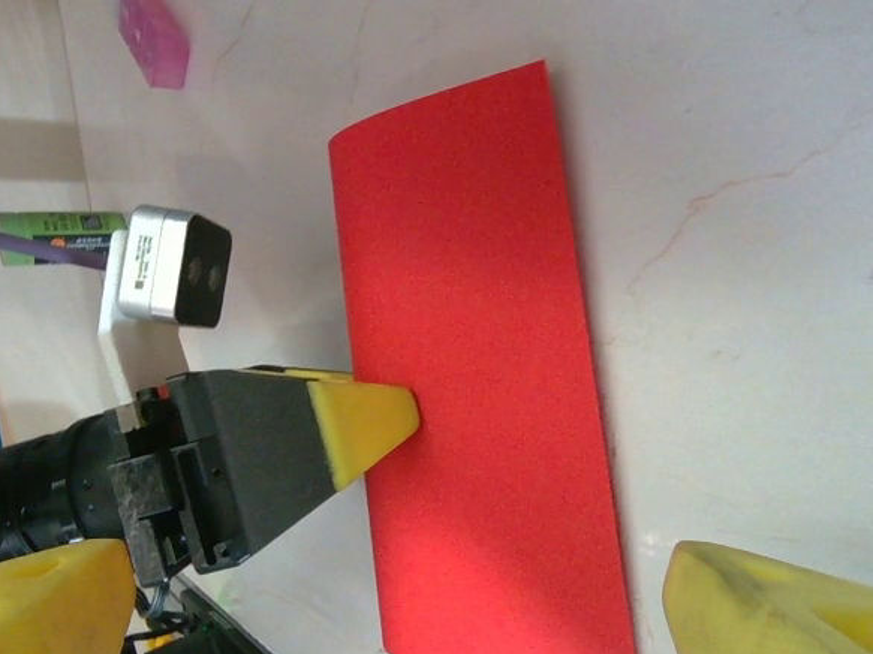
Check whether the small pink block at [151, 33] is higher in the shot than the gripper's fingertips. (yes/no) yes
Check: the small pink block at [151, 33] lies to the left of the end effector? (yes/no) yes
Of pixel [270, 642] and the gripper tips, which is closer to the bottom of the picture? pixel [270, 642]
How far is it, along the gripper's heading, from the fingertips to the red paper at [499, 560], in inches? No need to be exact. approximately 3in
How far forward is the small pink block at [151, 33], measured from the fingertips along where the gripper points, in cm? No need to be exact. approximately 38cm
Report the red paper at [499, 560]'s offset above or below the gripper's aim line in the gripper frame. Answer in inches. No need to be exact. 3in down
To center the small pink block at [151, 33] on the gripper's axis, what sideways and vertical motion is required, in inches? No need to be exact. 7in left and 4in up
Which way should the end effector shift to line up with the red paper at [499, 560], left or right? right
